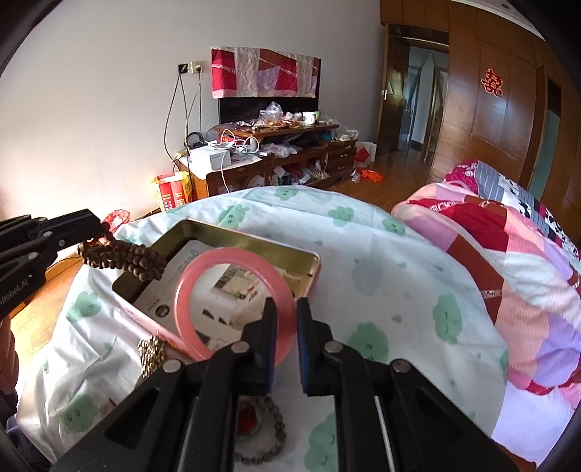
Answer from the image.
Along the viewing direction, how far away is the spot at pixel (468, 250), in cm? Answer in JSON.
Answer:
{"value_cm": 35.6}
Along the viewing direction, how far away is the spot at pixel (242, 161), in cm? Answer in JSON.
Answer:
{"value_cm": 113.5}
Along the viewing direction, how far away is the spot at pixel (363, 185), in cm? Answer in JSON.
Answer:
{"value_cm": 197.1}
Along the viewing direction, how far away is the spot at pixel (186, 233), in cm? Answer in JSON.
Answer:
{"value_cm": 30.2}
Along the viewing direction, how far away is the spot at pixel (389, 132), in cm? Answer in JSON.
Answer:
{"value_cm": 278.3}
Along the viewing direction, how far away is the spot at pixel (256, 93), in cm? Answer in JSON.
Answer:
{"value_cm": 122.3}
